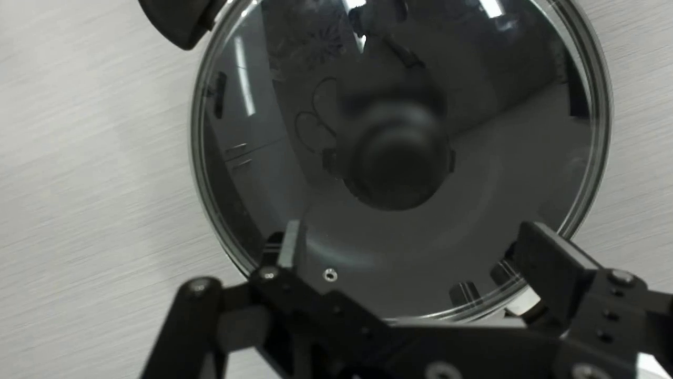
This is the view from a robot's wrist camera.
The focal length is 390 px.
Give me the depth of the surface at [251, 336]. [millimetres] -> The surface at [251, 336] sits about 114 mm away.
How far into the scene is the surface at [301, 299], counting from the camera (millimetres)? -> 103 mm.
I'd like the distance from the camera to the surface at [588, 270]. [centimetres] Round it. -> Roughly 12 cm.
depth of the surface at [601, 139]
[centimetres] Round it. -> The surface at [601, 139] sits about 22 cm away.
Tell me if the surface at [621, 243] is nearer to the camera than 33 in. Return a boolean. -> True
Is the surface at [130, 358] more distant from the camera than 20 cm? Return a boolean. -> True
